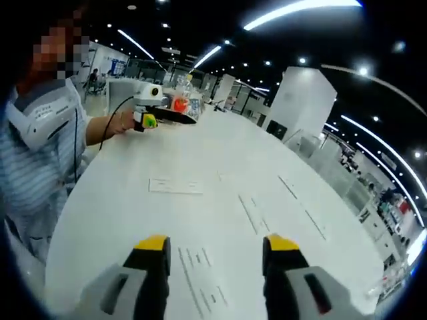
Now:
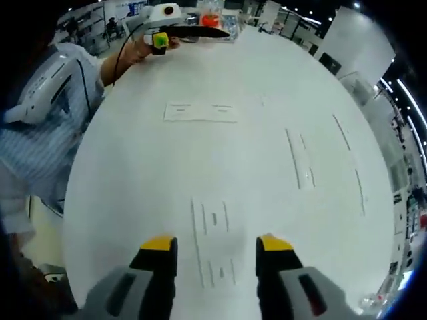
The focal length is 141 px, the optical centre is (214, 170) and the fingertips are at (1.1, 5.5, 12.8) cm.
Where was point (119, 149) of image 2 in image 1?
[110, 206]
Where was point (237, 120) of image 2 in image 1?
[202, 192]
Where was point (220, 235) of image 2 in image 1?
[205, 269]
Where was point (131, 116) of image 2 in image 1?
[119, 181]
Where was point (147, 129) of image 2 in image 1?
[135, 194]
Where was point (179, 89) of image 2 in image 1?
[157, 166]
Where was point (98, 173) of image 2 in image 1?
[90, 221]
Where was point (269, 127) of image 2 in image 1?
[227, 195]
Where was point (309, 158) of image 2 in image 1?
[261, 212]
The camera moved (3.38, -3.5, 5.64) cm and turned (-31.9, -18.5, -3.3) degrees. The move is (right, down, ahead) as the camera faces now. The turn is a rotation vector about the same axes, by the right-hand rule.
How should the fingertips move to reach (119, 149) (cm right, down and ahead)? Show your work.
Same point in image 1: (110, 206)
Lens distortion: too large to triangulate
Estimated depth ≈ 15.1 cm
Right of the camera ≈ -12.3 cm
Down from the camera ≈ -2.7 cm
From the fingertips = (right, down, depth) - fingertips = (-12.3, -2.7, 15.1) - (1.1, 5.5, 12.8) = (-13.4, -8.2, 2.3) cm
Is that point where the fingertips would close? no
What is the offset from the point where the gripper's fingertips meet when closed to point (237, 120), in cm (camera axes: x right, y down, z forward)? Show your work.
Same point in image 1: (202, 192)
Lens distortion: small
Without the rotation = (202, 192) rotated by (31.9, 18.5, 3.3) degrees = (251, 109)
Shift in x = 251 - 237 = 14 px
Pixels from centre = 251 - 214 = 37 px
Depth = (focal length × move right - pixels from centre × move ahead) / shift = (141 × 3.38 - 37 × 5.64) / 14 = (476.58 - 208.68) / 14 = 267.9 / 14 = 19.1 cm
Right of the camera ≈ 3.2 cm
Down from the camera ≈ -7.2 cm
From the fingertips = (right, down, depth) - fingertips = (3.2, -7.2, 19.1) - (1.1, 5.5, 12.8) = (2.1, -12.7, 6.3) cm
Is that point where the fingertips would close? no
